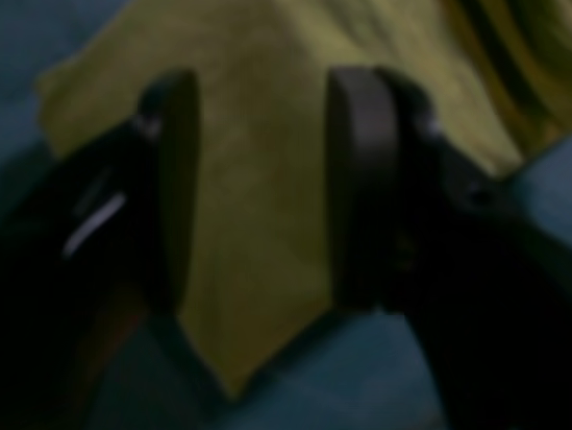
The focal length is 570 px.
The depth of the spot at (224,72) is 14.6 cm.
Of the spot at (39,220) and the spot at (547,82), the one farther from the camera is the spot at (547,82).
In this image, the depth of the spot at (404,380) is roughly 19.7 cm.
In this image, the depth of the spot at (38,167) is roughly 19.4 cm.
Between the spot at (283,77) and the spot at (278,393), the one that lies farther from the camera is the spot at (278,393).
